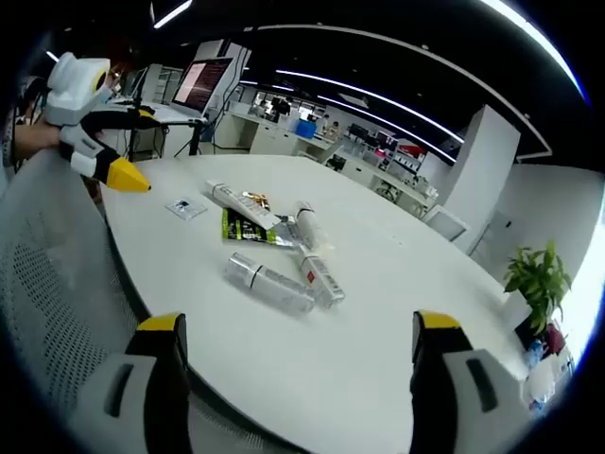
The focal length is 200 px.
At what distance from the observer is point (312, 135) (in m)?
2.897

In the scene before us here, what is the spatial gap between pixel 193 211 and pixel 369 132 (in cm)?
565.7

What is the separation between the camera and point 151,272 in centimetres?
19.6

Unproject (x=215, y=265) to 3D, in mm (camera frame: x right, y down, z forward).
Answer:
(-119, 53, 256)

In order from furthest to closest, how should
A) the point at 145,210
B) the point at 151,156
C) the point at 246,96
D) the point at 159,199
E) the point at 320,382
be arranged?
the point at 246,96 > the point at 151,156 > the point at 159,199 > the point at 145,210 > the point at 320,382

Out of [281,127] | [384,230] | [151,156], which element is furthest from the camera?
[281,127]

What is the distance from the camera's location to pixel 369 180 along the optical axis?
7.557ft

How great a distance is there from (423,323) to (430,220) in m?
1.218

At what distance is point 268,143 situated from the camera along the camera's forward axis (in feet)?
9.305

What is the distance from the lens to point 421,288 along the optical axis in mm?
393

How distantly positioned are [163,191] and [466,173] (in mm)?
2879

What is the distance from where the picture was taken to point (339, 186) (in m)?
0.882

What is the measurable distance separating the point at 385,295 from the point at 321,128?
229.73 inches

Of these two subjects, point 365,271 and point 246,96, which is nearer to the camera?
point 365,271

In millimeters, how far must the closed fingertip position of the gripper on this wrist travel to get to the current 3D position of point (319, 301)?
151

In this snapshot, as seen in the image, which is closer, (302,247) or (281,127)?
(302,247)

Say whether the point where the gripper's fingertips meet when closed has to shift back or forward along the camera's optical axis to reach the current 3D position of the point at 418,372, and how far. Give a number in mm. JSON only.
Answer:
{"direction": "back", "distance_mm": 67}

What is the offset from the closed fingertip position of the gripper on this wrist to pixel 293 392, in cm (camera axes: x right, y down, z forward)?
(-1.8, 10.7, 1.9)

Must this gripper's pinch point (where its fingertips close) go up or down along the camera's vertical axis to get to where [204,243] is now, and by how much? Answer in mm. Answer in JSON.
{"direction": "up", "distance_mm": 30}

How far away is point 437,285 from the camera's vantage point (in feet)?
1.438

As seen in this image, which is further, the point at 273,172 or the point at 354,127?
the point at 354,127

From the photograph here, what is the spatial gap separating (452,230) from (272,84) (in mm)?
5968

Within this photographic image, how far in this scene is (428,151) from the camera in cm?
429.1

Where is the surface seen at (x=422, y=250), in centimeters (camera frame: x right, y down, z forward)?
(43.2, 8.3, 61.3)

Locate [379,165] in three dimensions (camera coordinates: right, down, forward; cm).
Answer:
(184.5, -145.1, 425.7)

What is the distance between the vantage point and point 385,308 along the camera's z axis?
301 millimetres
